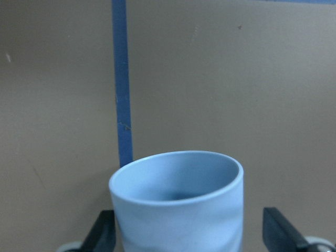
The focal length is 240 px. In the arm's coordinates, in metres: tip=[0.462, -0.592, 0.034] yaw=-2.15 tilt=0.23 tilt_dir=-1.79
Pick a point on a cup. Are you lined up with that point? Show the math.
Cup: pixel (178, 210)
Going straight down, the gripper lands at: (187, 214)
Error right in the image ≈ -0.016 m
Error up in the image ≈ 0.018 m
Image right, in the arm's axes = (cos(yaw), sin(yaw)) = (cos(-2.15), sin(-2.15)) = (-0.547, -0.837)
Image up, in the arm's axes = (-sin(yaw), cos(yaw)) = (0.837, -0.547)
Move = error right · image right + error up · image up = -0.016 · (-0.547, -0.837) + 0.018 · (0.837, -0.547) = (0.024, 0.004) m
Target = tip + move = (0.462, -0.592) + (0.024, 0.004) = (0.486, -0.588) m
Length of the move = √(0.024² + 0.004²) = 0.024 m
Lined up (within 0.02 m)? 0.024 ≥ 0.02, so no
